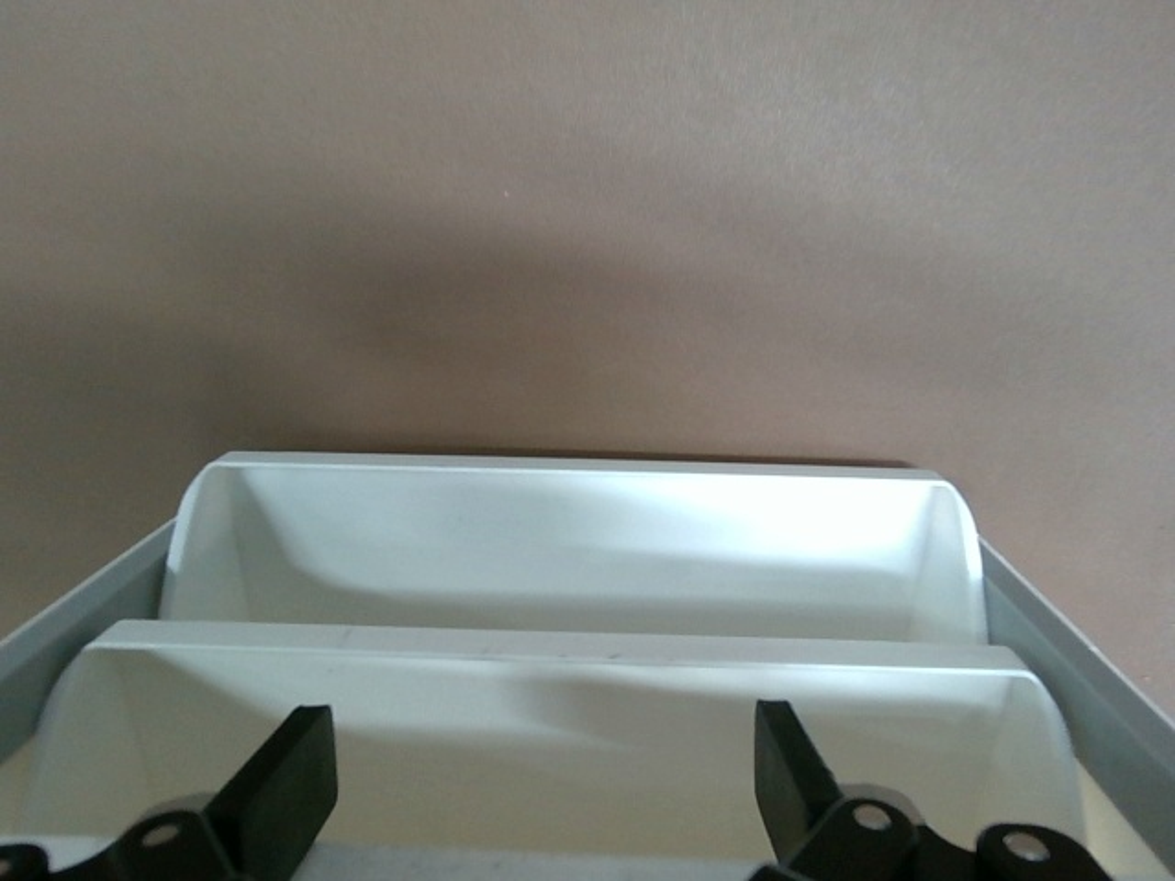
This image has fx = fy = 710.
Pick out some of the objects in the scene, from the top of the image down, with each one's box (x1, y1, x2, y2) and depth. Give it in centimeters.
- white plastic bin: [163, 453, 986, 642], 24.8 cm
- gray storage rack: [0, 523, 1175, 881], 15.7 cm
- white plastic bin: [20, 622, 1083, 861], 18.8 cm

